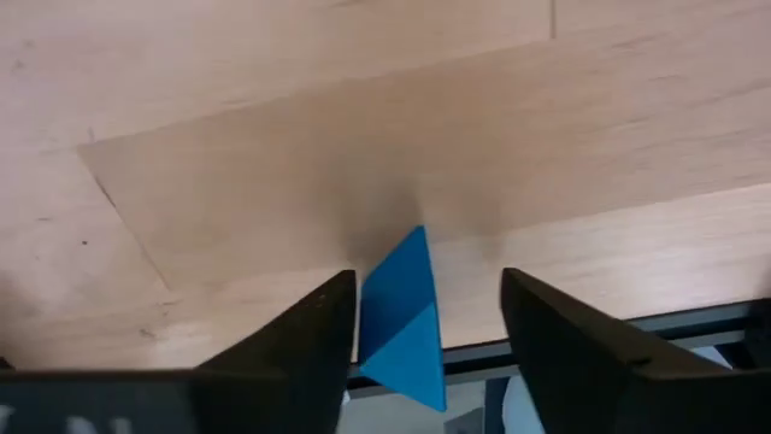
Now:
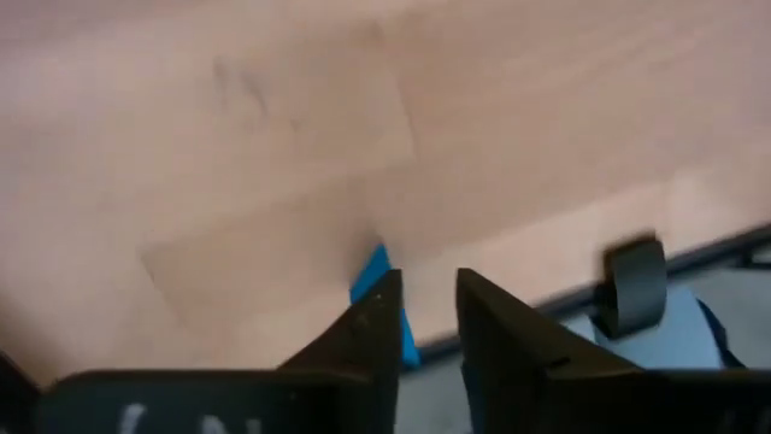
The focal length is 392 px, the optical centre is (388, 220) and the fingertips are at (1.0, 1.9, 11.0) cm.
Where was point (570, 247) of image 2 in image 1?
[724, 246]
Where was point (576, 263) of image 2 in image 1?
[733, 270]
